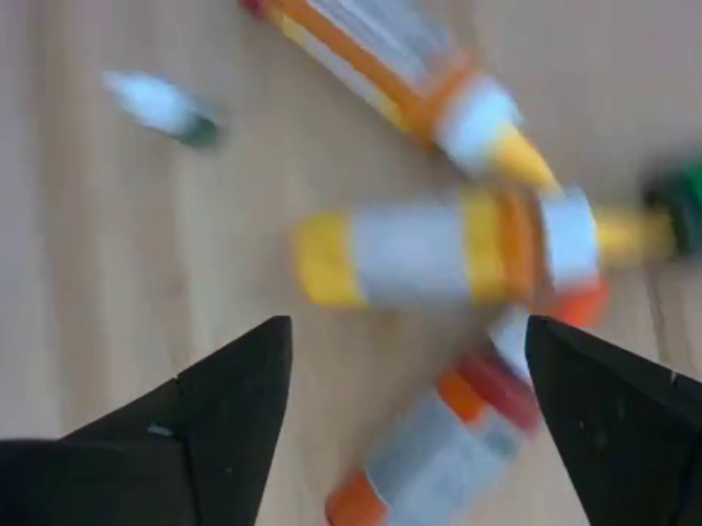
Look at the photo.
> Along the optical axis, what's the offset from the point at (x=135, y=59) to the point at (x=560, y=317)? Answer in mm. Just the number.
-70
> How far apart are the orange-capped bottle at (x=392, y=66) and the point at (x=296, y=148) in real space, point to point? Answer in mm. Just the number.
60
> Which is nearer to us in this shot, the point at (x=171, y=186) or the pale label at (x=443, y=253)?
pale label at (x=443, y=253)
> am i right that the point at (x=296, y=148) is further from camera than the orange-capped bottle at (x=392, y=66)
yep
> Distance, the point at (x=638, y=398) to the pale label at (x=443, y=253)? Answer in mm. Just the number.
78
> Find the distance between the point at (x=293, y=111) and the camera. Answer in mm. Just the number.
195
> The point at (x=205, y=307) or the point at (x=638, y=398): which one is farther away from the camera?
point at (x=205, y=307)
